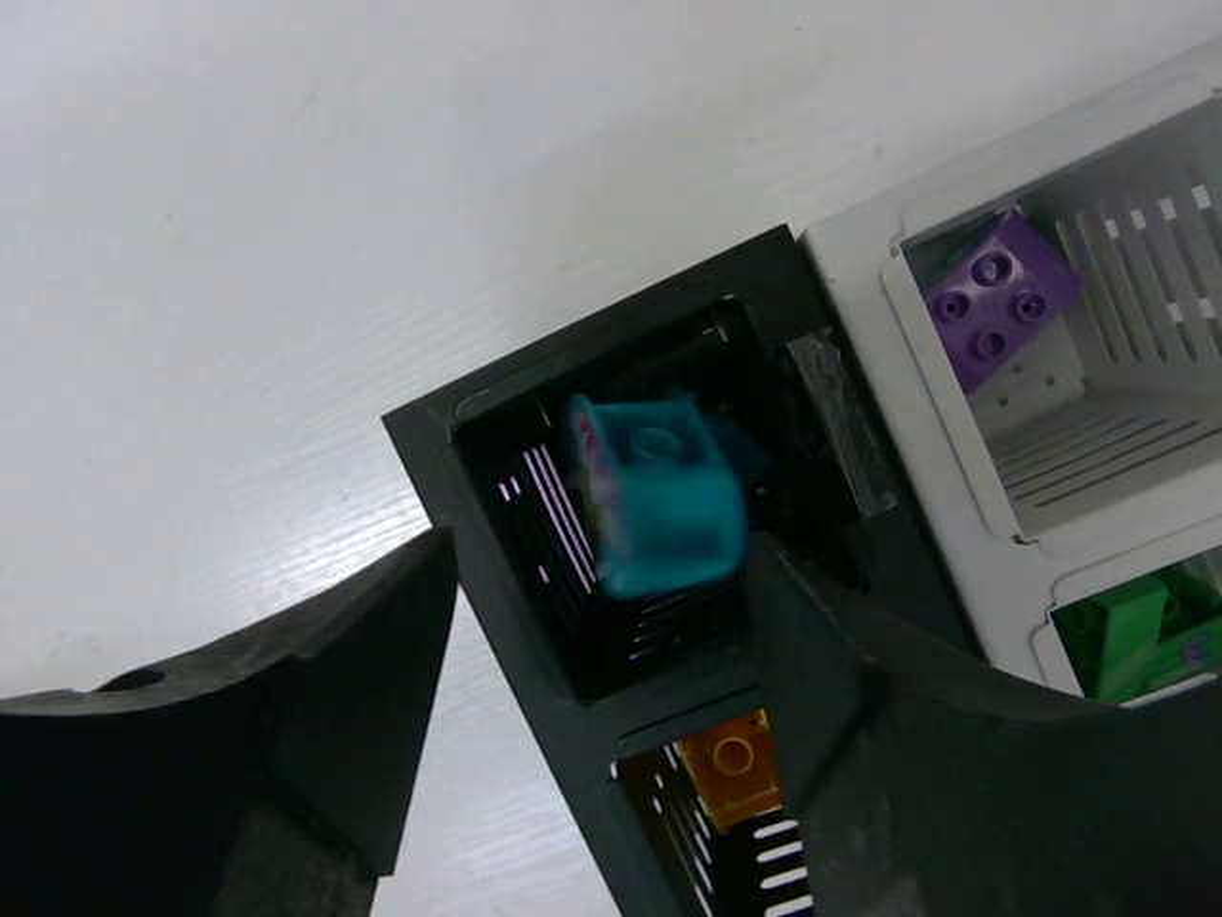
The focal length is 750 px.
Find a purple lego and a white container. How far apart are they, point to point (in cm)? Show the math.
Purple lego: at (1012, 285), depth: about 22.9 cm
White container: at (1072, 478), depth: about 19.4 cm
Offset across the image: about 5.8 cm
Depth offset = 22.9 - 19.4 = 3.5 cm
Total distance = sqrt(offset across the image^2 + depth offset^2) = sqrt(5.8^2 + 3.5^2) = 6.8 cm
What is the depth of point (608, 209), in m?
0.298
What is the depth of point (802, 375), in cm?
17.2
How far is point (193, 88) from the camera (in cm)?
30.9
